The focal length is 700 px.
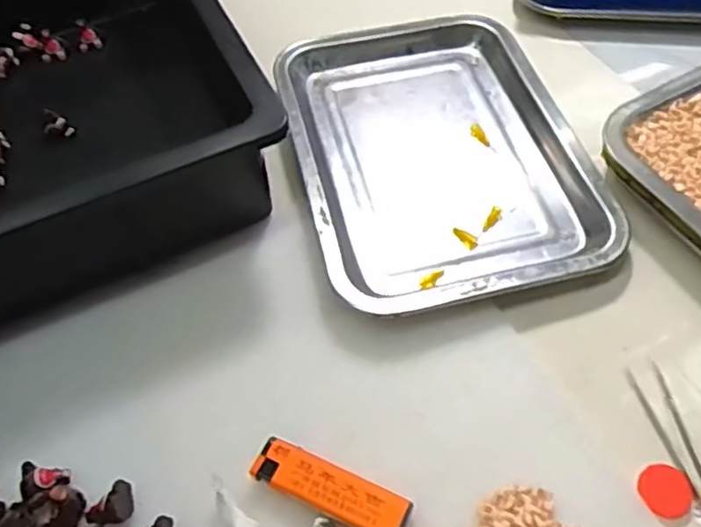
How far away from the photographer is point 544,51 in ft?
1.75

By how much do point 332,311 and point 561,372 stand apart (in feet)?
0.43

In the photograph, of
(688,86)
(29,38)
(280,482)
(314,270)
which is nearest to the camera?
(280,482)

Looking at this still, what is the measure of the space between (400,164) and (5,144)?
0.923 ft

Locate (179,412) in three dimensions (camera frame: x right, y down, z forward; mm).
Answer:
(-95, 83, 392)

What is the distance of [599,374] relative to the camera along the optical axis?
14.85 inches

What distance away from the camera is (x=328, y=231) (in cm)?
42.8

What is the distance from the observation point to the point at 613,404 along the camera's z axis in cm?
36.8

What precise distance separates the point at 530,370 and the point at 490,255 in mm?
78

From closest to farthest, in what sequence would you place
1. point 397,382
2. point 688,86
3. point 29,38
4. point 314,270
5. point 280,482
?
point 280,482 → point 397,382 → point 314,270 → point 688,86 → point 29,38

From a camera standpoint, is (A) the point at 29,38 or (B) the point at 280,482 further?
(A) the point at 29,38

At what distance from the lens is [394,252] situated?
0.43m

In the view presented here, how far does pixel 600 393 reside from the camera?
1.220ft

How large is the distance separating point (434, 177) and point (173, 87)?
0.762 ft

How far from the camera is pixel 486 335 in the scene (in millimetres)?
393

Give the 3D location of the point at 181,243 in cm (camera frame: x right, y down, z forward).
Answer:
(-10.3, -1.2, 42.6)

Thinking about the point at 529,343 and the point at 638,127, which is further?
the point at 638,127

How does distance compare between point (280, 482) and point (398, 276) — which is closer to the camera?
point (280, 482)

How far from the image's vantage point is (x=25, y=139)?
0.51 meters

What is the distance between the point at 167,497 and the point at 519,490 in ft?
0.57

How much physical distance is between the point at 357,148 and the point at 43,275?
21.9 cm

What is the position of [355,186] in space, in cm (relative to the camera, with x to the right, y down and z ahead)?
(0.3, -5.2, 46.8)

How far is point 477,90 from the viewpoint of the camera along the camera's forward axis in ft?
1.71
